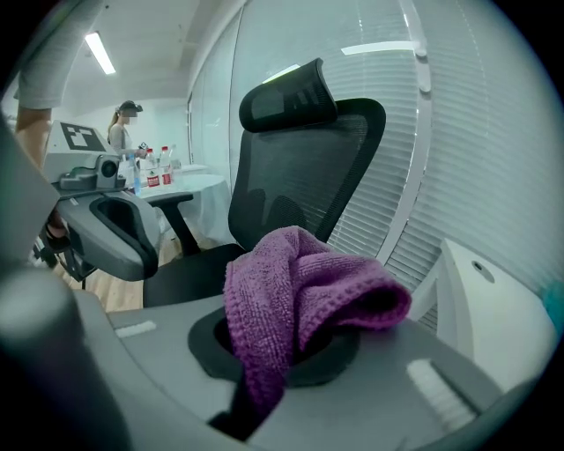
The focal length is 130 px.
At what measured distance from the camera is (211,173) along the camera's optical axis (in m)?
1.448

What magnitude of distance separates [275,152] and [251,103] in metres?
0.215

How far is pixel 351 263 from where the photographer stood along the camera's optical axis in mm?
81

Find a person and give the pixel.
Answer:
(121, 128)

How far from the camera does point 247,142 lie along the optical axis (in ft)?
1.699

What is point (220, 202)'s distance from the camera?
31.56 inches

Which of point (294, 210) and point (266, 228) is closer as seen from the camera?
point (294, 210)

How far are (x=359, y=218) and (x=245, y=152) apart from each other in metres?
0.519

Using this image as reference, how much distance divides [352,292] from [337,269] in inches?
0.78

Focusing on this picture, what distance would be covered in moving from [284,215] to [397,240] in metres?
0.339

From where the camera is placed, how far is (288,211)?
14.90 inches

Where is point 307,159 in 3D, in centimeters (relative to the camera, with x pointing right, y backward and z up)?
(7.2, -33.5, 16.9)

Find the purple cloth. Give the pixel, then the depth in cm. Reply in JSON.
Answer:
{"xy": [300, 285], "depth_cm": 7.8}

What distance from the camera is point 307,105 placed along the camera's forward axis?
259 mm

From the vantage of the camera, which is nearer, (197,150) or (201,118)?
(201,118)

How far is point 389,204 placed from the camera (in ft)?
1.045

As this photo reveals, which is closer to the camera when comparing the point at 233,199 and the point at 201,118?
the point at 233,199

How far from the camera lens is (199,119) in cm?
152.5

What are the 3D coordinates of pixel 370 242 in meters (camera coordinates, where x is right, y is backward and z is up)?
(0.295, -0.386, -0.065)
